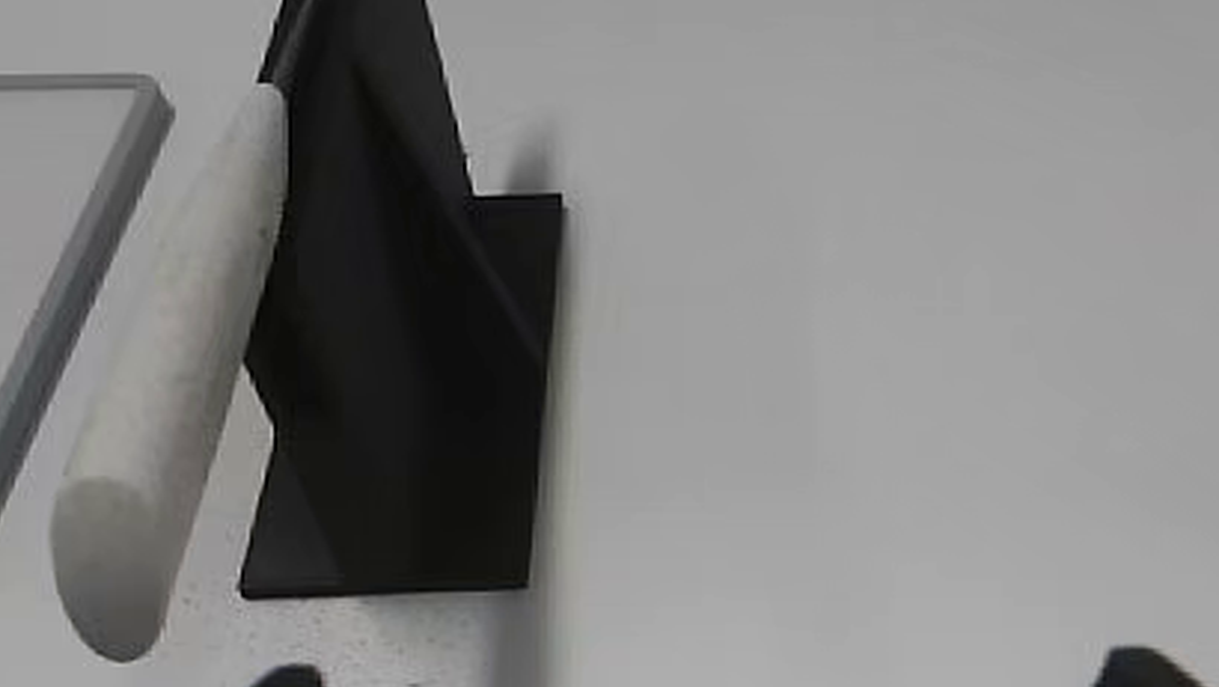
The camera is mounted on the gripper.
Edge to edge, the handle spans 2.1 cm.
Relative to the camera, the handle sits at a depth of 23.8 cm.
